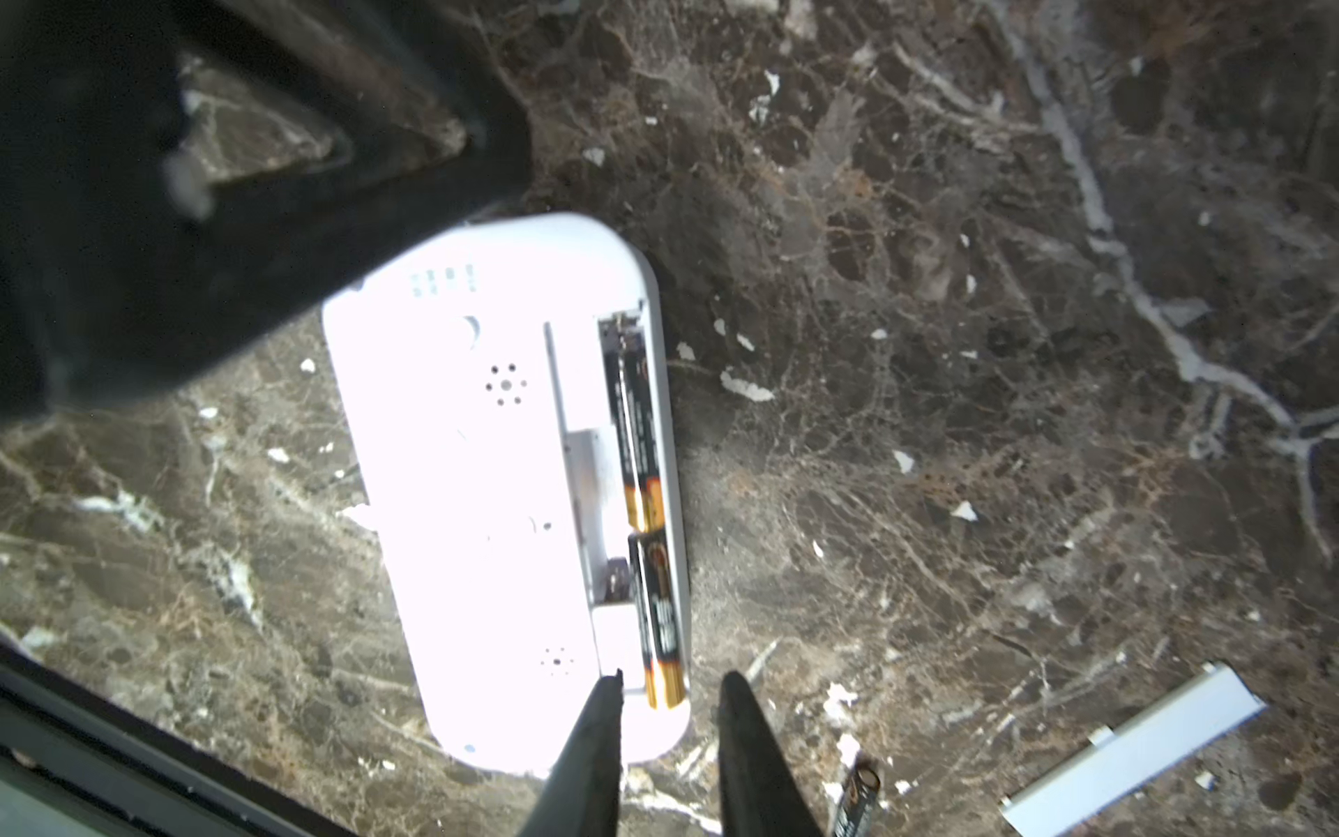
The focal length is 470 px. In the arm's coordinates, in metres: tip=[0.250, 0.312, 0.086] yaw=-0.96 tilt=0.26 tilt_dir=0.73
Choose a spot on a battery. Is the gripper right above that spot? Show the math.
Battery: pixel (657, 623)
Spot straight below the gripper: (669, 621)
Error right in the image ≈ -0.003 m
Error up in the image ≈ 0.000 m
Image right, in the arm's axes = (cos(yaw), sin(yaw)) = (cos(-0.96), sin(-0.96)) = (0.574, -0.819)
Image up, in the arm's axes = (-sin(yaw), cos(yaw)) = (0.819, 0.574)
Move = error right · image right + error up · image up = -0.003 · (0.574, -0.819) + 0.000 · (0.819, 0.574) = (-0.002, 0.002) m
Target = tip + move = (0.250, 0.312) + (-0.002, 0.002) = (0.248, 0.314) m
Length of the move = √((-0.002)² + 0.002²) = 0.003 m
Lined up (within 0.02 m)? 0.003 < 0.02, so yes
